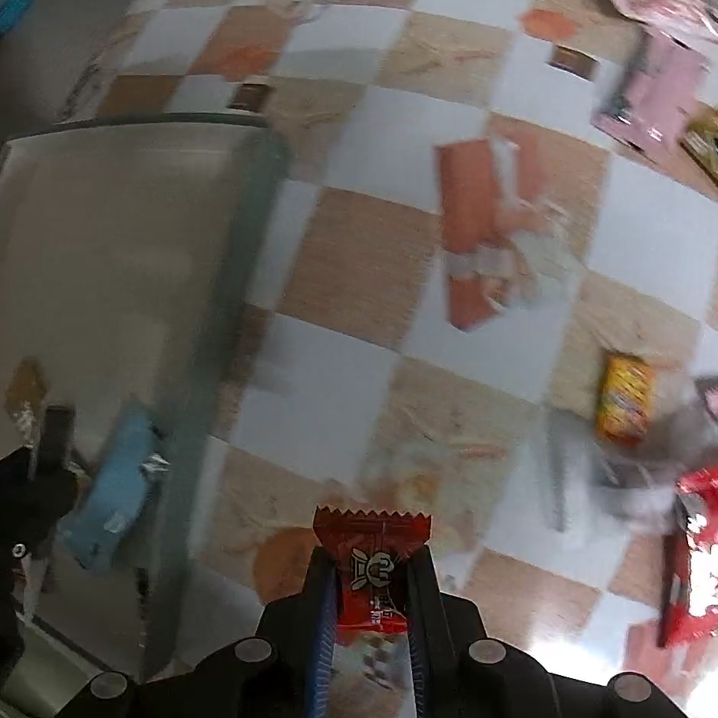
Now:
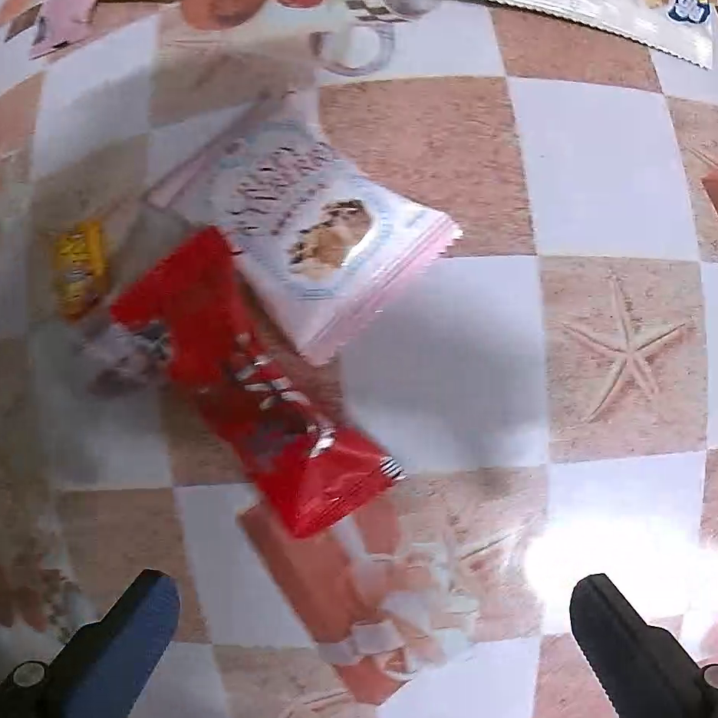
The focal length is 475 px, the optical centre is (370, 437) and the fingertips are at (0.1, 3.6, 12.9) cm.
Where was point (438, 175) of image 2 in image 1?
out of view
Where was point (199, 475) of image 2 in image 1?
[626, 590]
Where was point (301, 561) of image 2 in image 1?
[645, 662]
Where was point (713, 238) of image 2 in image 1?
out of view
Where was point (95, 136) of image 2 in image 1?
[660, 284]
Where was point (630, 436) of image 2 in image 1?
out of view
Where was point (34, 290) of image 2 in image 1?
[561, 375]
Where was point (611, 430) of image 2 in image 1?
out of view
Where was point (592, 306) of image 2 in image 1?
out of view
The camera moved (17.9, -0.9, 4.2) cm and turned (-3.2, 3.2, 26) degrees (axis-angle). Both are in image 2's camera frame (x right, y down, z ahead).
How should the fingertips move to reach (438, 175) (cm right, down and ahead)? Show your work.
Same point in image 1: out of view, so can't triangulate
Depth ≈ 12.7 cm
Right of the camera ≈ 2.0 cm
Down from the camera ≈ -7.9 cm
Offset = (right, down, depth) - fingertips = (2.0, -7.9, 12.7) - (0.1, 3.6, 12.9) = (1.9, -11.5, -0.2) cm
Between the fingers? no
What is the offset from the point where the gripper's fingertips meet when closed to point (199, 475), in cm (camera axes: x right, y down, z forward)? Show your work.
Same point in image 1: (626, 590)
Lens distortion: too large to triangulate
Depth ≈ 15.1 cm
Right of the camera ≈ -5.7 cm
Down from the camera ≈ 1.3 cm
Offset = (right, down, depth) - fingertips = (-5.7, 1.3, 15.1) - (0.1, 3.6, 12.9) = (-5.8, -2.3, 2.2) cm
Between the fingers? no
